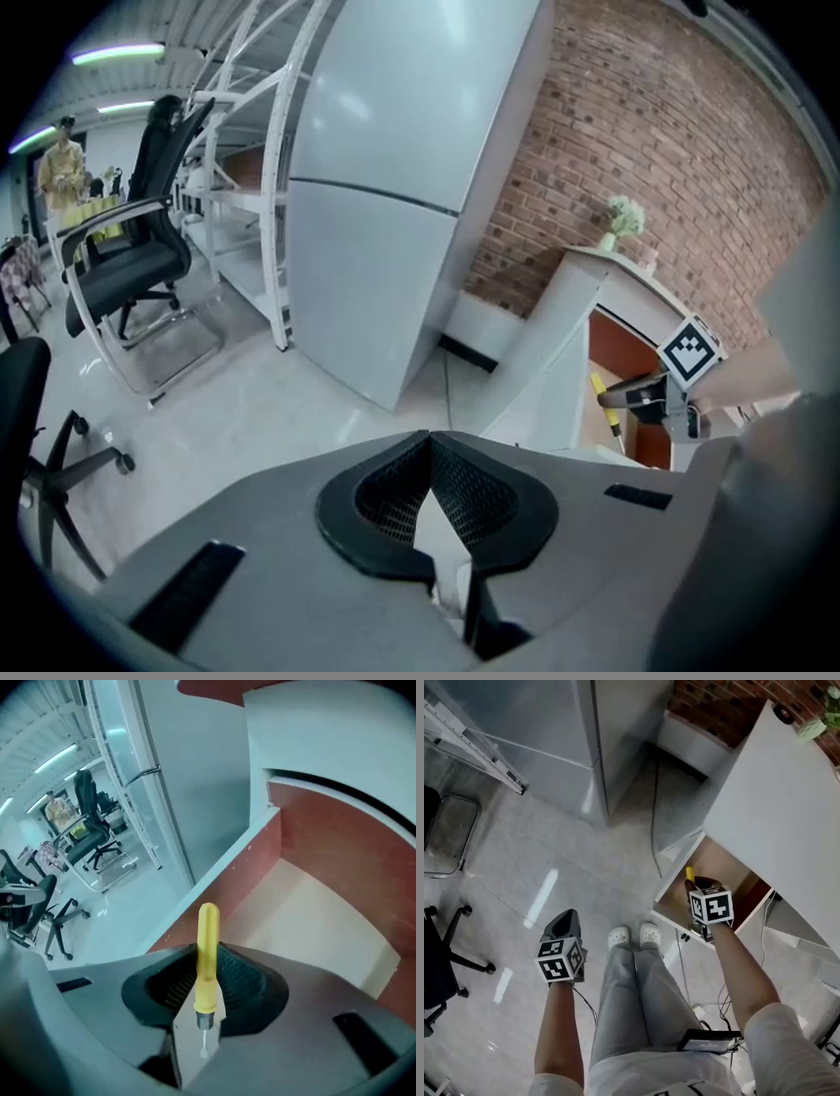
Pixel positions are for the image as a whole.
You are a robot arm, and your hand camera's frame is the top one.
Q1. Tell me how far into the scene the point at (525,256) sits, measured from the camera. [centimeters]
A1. 79.9 cm

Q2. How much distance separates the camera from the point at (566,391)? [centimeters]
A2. 30.1 cm

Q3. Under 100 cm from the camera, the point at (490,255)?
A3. yes

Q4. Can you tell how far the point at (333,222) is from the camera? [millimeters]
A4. 416 mm

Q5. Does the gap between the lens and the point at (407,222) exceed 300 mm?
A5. yes

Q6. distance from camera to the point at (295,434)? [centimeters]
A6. 54.8 cm

